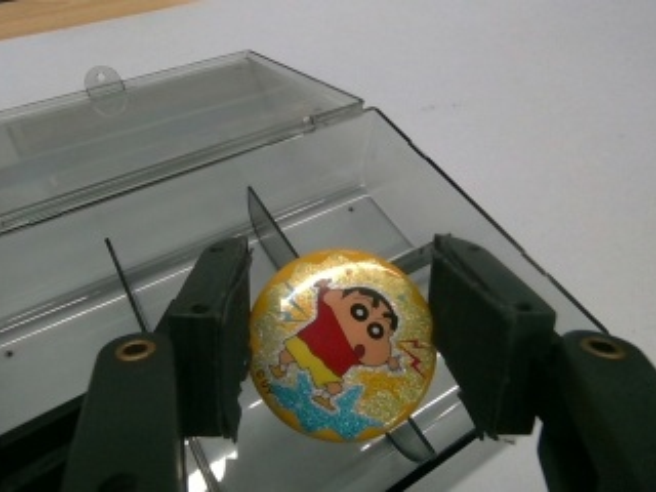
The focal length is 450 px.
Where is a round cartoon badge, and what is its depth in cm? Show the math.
Position in the image: (345, 355)
Endpoints: (343, 251), (343, 439)
Size in pixels = 439 - 251 = 188 px
True size ≈ 3.8 cm
Distance from the camera = focal length · true size / size in pixels = 450 · 3.8 / 188 = 9.1 cm
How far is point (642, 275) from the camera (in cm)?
20.2
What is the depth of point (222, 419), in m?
0.073
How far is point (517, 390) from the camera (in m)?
0.071
